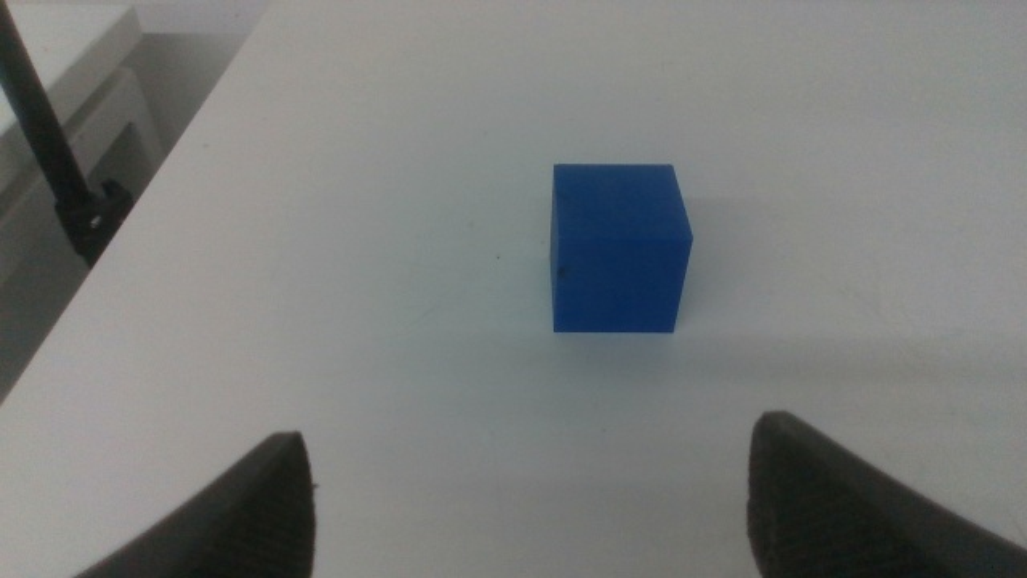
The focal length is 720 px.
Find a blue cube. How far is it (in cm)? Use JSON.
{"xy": [620, 246], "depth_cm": 25.7}
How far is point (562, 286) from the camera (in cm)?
27.2
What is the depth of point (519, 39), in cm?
50.2
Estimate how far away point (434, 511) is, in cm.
23.2
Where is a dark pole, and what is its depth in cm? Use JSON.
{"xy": [47, 145], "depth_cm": 42.5}
